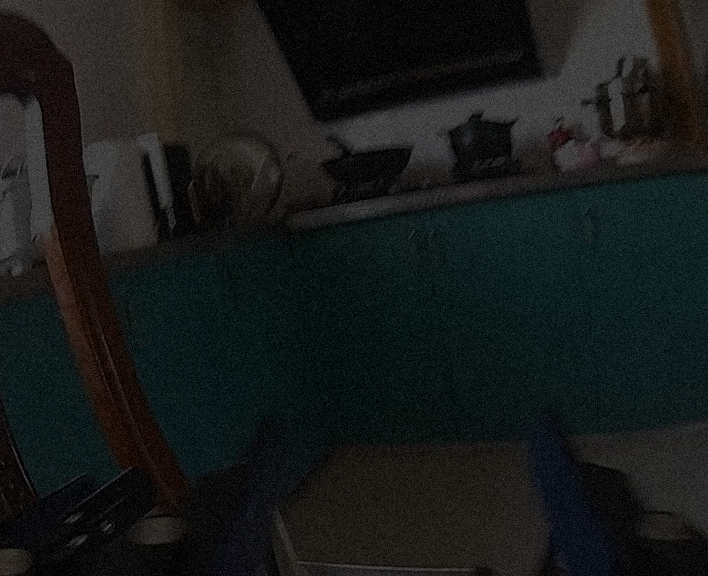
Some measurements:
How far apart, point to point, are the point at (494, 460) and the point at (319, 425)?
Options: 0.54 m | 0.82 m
0.54 m
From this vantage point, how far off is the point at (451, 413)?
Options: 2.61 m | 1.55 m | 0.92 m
1.55 m
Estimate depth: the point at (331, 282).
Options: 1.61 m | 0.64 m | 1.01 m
1.61 m
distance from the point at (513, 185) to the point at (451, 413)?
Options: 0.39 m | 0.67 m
0.67 m
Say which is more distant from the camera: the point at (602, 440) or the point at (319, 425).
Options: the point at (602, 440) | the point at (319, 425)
the point at (319, 425)
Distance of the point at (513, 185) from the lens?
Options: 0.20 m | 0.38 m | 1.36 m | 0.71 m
1.36 m
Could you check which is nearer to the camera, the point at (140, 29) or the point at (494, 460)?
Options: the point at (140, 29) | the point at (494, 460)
the point at (494, 460)
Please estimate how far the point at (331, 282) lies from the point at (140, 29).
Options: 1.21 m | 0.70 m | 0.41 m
1.21 m
